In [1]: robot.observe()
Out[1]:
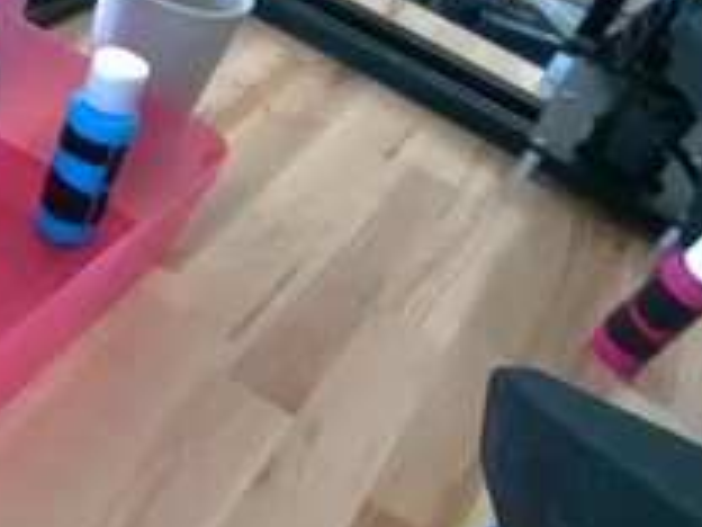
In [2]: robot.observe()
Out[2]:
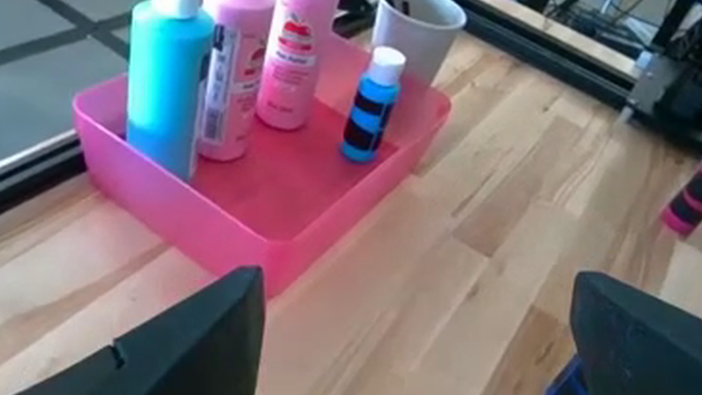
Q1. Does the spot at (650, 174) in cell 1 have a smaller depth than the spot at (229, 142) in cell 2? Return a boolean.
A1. false

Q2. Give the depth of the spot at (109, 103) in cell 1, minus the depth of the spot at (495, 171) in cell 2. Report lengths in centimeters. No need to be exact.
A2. -10cm

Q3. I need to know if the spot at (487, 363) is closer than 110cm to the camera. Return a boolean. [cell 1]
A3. true

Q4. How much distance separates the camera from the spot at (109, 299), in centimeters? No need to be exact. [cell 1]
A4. 50cm

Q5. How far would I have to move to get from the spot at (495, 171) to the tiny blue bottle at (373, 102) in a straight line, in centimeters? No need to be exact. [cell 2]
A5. 16cm

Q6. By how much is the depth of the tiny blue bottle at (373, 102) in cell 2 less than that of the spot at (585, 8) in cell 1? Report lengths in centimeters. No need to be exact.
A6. 275cm

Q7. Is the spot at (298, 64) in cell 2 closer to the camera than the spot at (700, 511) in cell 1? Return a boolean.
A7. false

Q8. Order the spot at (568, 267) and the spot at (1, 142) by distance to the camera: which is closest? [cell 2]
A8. the spot at (568, 267)

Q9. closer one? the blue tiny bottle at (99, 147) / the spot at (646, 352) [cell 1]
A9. the blue tiny bottle at (99, 147)

